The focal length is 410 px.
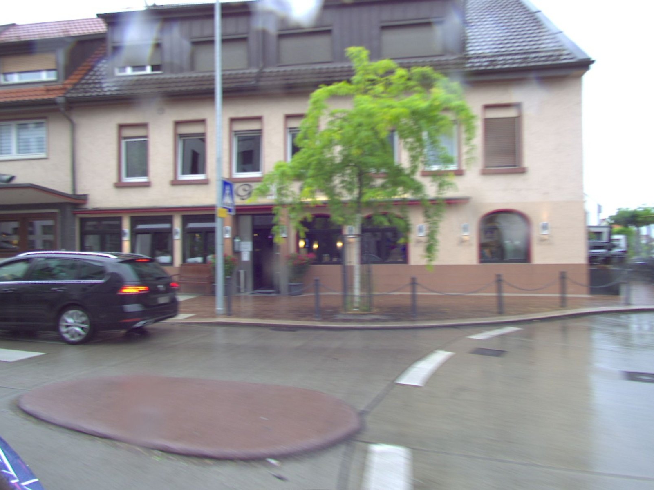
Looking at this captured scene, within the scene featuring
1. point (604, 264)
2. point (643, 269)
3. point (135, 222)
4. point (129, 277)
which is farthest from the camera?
point (643, 269)

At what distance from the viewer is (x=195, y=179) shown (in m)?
13.5

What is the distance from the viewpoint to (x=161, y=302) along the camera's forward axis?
6.82 m

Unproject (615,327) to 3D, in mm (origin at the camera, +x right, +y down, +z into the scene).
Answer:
(8314, 2302, 11900)

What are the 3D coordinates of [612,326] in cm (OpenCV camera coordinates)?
(824, 230, 1195)

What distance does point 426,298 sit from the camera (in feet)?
40.7

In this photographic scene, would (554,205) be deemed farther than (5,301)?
Yes

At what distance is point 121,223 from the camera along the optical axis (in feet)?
44.3

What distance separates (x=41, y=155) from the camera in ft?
46.5

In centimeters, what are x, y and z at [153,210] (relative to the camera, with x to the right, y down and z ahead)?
(-567, -108, 1321)

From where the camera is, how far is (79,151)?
13.8 meters

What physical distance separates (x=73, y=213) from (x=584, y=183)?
1607 centimetres

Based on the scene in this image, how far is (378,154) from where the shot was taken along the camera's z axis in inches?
330

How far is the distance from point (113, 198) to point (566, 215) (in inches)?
565

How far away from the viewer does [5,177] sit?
44.8 ft

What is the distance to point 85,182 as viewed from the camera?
13.7 m

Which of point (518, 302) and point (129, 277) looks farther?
point (518, 302)

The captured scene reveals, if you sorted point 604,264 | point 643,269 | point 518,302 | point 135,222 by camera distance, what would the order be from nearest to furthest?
point 518,302 < point 604,264 < point 135,222 < point 643,269

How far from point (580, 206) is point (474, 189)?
3073 millimetres

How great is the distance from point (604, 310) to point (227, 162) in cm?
1103

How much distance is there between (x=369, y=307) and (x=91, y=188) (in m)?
10.5

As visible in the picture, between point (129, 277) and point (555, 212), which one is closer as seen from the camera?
point (129, 277)

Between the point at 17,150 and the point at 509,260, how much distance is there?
17.1 m
